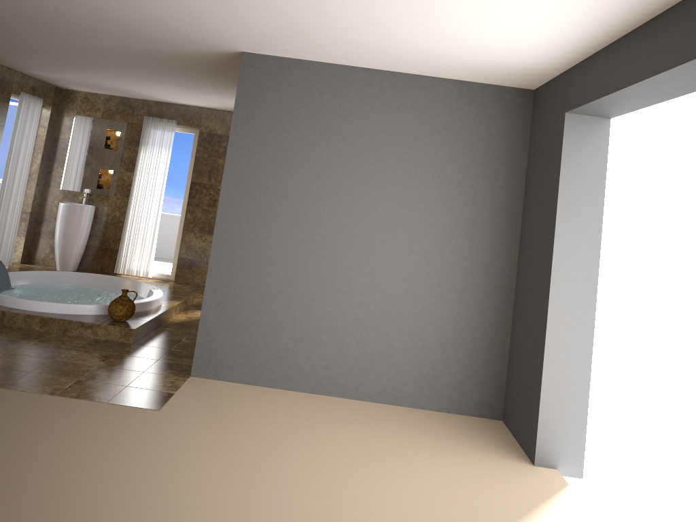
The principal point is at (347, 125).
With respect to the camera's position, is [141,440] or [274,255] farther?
[274,255]

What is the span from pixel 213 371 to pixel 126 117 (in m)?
5.05

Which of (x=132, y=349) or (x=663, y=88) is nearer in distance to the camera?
(x=663, y=88)

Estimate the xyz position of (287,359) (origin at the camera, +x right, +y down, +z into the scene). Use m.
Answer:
(-0.45, 1.75, 4.38)

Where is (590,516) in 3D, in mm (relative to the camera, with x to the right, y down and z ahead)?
(1252, 2020, 3035)

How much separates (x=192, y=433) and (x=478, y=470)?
1673 millimetres

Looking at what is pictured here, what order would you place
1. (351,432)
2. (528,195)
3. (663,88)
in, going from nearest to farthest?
1. (663,88)
2. (351,432)
3. (528,195)

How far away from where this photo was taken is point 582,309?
12.1ft

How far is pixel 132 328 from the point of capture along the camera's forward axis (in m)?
5.01

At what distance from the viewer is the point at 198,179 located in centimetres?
836

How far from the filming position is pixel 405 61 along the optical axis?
4.31 m

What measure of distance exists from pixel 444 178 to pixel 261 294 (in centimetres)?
166

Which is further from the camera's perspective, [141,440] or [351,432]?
[351,432]

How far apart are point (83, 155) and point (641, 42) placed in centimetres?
763

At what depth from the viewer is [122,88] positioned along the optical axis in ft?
25.1

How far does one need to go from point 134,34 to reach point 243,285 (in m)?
2.12

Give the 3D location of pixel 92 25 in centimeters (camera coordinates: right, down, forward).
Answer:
(-195, -77, 450)

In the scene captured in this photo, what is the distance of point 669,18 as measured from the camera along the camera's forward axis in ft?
8.77

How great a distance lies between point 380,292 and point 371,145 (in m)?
1.12

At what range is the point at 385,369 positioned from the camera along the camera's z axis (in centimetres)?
437

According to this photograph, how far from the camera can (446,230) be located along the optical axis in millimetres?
4503

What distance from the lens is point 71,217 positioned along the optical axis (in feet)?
25.8

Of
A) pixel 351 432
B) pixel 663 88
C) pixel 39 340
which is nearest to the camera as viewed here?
pixel 663 88
